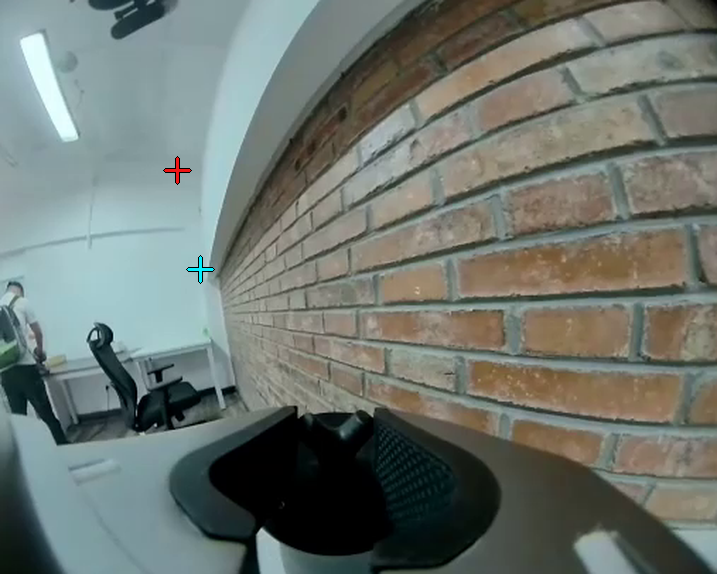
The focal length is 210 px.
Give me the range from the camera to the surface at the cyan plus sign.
211.9 cm

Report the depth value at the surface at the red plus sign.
201.5 cm

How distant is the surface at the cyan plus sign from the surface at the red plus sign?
137.3 cm

